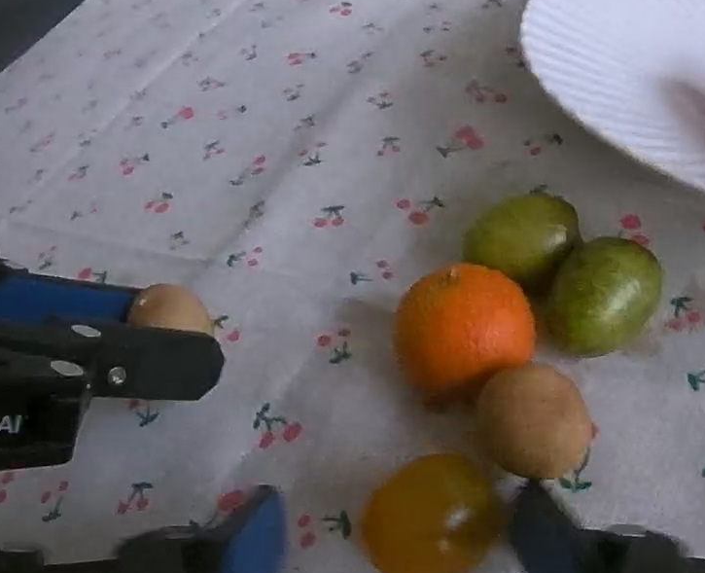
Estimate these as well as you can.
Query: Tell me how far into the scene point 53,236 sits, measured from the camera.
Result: 30.4 cm
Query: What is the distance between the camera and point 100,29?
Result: 47.5 cm
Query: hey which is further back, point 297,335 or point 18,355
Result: point 297,335
